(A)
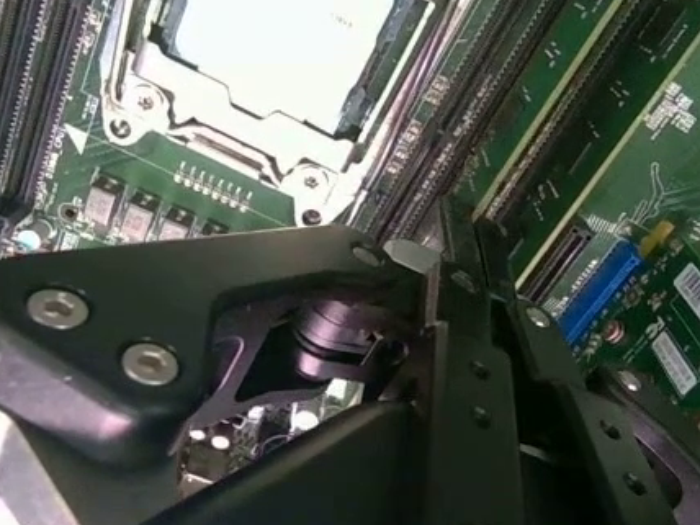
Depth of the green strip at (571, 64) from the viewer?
Around 14.4 centimeters.
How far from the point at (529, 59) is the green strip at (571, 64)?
They're about 1.8 centimeters apart.
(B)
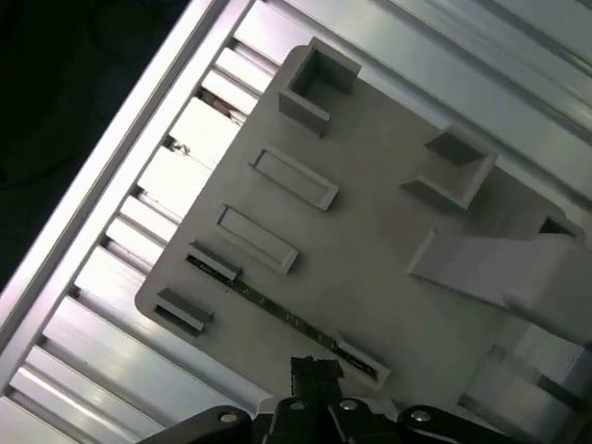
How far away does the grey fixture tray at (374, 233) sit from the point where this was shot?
The camera is 27.1 centimeters from the grey fixture tray at (374, 233).
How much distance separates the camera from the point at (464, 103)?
28.1 centimeters, roughly.
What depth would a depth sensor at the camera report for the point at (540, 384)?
Maybe 28.2 centimeters.
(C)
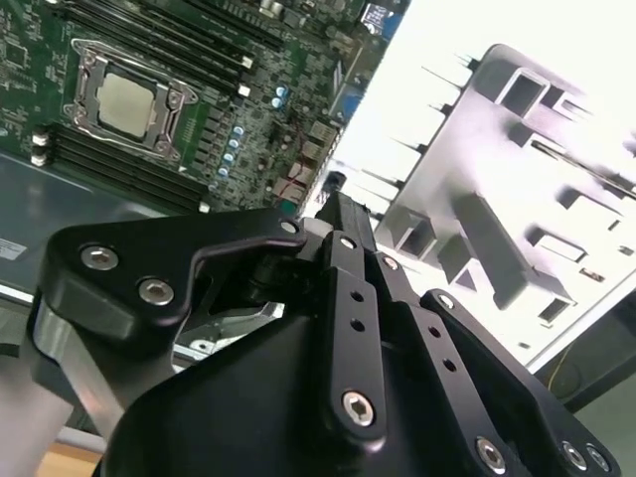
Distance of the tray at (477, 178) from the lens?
About 36.6 centimeters from the camera.
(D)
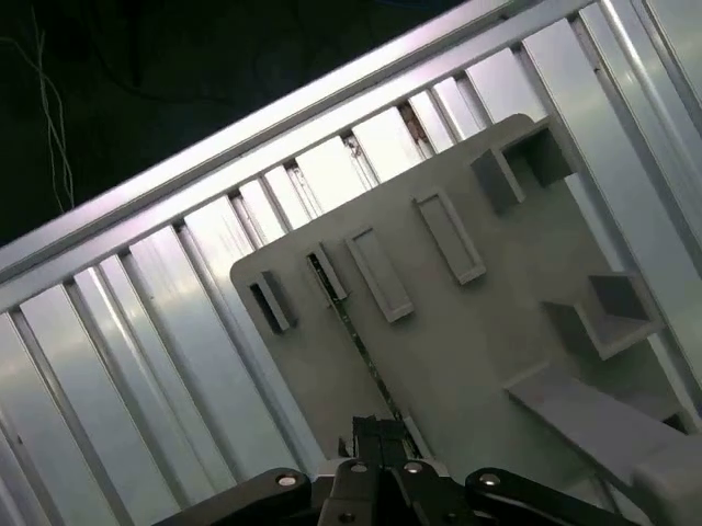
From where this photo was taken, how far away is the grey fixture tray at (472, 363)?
It's 26.3 centimeters away.
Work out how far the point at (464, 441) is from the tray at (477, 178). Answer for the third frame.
Looks like 33.7 centimeters.
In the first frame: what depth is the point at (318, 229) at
12.0 centimeters from the camera.
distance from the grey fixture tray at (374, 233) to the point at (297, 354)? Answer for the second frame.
Estimated: 9.4 centimeters.
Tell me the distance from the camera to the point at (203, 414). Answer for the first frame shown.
Estimated at 9.7 centimeters.
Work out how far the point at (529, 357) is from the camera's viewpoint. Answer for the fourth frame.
Depth: 26.2 centimeters.
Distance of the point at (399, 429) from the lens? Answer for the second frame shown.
Around 10.9 centimeters.
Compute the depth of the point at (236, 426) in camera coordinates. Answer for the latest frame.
About 27.4 centimeters.
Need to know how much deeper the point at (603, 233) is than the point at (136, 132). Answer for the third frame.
Approximately 5.6 centimeters.
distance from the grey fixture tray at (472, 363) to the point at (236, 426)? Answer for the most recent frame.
15.2 centimeters or so.
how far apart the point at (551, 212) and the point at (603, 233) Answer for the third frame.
Around 6.3 centimeters.
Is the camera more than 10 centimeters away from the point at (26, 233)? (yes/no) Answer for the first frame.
Yes
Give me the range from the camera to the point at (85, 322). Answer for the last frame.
The point at (85, 322) sits about 27.6 centimeters away.
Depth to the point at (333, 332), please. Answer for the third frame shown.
Roughly 7.9 centimeters from the viewpoint.
